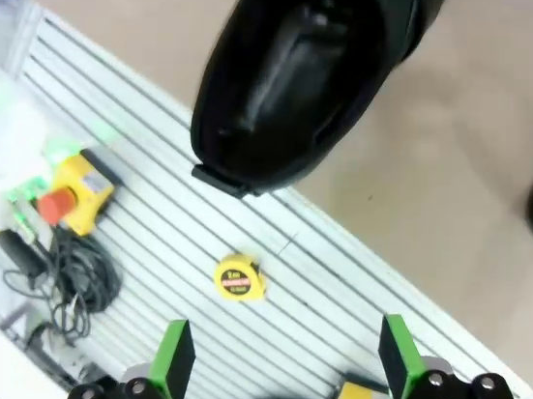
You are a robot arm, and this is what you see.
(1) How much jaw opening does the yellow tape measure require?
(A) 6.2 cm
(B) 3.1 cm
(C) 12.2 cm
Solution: (A)
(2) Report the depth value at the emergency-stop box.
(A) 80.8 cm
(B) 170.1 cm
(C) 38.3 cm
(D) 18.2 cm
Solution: (C)
